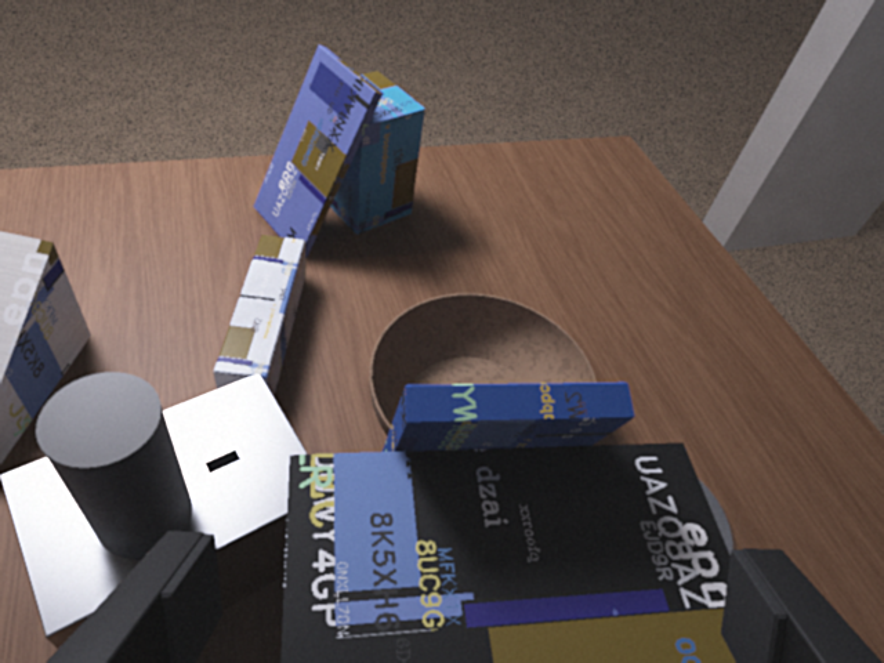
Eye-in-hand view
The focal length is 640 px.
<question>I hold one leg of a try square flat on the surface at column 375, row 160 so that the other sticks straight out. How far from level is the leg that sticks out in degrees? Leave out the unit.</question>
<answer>0</answer>
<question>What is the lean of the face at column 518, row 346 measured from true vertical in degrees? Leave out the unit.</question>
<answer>43</answer>
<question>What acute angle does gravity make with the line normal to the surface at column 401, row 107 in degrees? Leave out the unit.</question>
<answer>1</answer>
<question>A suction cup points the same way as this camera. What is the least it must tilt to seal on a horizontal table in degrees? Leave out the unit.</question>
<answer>42</answer>
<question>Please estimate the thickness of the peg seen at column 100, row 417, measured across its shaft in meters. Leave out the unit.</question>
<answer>0.035</answer>
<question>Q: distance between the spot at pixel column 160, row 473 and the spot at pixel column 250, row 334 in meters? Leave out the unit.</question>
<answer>0.146</answer>
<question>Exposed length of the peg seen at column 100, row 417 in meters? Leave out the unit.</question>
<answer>0.067</answer>
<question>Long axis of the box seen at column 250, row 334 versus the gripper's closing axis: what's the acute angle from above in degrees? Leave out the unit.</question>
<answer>90</answer>
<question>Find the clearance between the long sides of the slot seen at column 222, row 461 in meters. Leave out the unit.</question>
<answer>0.006</answer>
